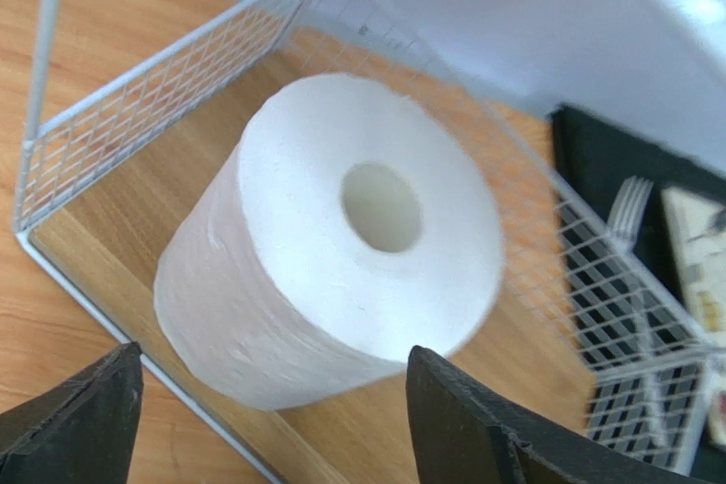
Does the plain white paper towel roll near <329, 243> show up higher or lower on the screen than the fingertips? higher
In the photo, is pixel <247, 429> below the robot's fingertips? yes
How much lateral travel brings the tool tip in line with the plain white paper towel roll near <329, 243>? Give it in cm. 1.8 to the right
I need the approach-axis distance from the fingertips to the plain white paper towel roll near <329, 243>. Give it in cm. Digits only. 5.6
